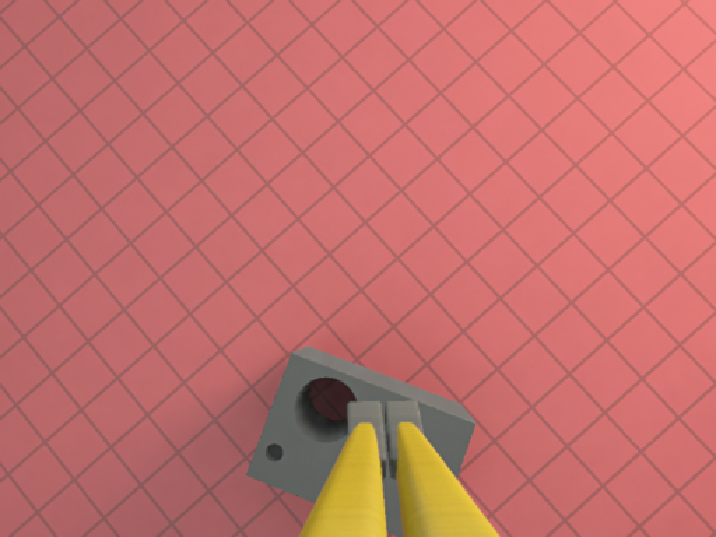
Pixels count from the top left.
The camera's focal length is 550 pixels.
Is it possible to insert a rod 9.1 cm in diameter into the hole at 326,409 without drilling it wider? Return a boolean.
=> False
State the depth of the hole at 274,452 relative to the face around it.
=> 0.8 cm.
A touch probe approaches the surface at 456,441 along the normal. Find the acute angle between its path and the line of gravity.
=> 0°.
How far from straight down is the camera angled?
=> 6°.
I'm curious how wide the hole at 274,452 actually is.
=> 1.2 cm.
